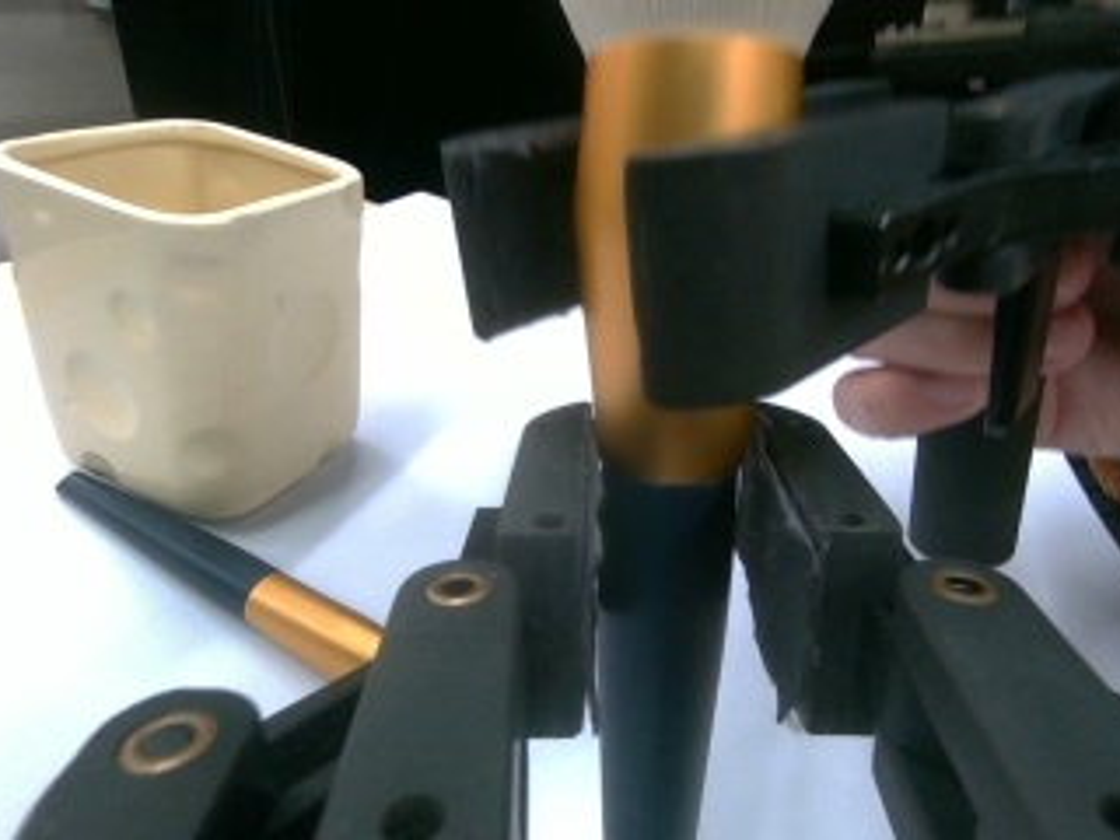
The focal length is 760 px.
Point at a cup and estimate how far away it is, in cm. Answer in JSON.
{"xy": [180, 222], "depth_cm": 19.2}
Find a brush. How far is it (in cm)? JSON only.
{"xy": [691, 61], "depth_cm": 6.7}
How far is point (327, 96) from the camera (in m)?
1.098
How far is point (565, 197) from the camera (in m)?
0.091
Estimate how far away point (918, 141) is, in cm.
7.7
